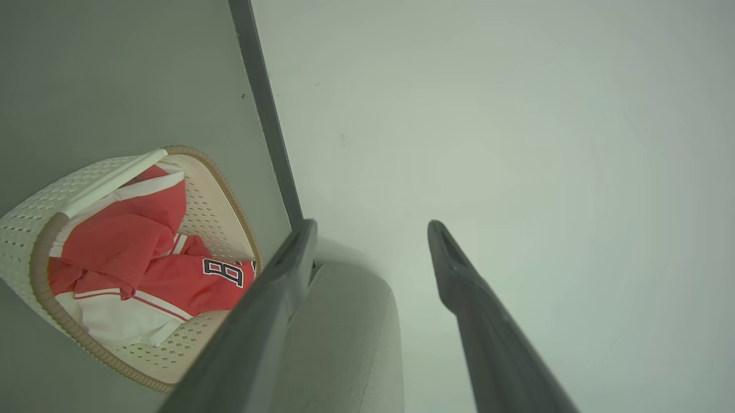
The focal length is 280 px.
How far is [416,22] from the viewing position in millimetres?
498

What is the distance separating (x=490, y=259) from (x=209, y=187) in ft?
2.08

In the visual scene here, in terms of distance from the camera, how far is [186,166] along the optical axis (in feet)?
1.15

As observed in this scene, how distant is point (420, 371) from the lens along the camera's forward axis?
3.300 feet

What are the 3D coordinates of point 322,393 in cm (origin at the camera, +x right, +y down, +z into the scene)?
(-9.8, 35.8, 56.0)

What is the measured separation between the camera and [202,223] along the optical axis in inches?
16.32

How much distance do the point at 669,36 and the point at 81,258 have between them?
875mm

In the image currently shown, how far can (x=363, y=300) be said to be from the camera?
2.543 ft

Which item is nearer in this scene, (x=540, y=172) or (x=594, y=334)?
(x=540, y=172)

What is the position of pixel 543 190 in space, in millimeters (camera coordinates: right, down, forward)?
(370, -60, 588)

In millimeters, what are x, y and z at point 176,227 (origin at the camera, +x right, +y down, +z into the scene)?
(-259, 12, 364)

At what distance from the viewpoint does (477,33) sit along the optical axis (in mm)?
487

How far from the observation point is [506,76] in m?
0.51

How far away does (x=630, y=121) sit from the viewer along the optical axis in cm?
48.5

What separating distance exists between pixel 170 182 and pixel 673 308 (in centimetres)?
104.7

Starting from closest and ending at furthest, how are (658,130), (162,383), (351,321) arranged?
(162,383) → (658,130) → (351,321)

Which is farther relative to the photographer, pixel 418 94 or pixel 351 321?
pixel 351 321

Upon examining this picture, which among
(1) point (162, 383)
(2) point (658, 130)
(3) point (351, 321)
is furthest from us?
(3) point (351, 321)

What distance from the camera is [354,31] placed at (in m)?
0.52

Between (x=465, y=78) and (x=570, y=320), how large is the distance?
2.218 ft

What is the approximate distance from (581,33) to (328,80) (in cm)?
46.1

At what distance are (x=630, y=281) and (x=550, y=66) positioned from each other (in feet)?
1.74

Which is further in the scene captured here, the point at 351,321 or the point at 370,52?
the point at 351,321
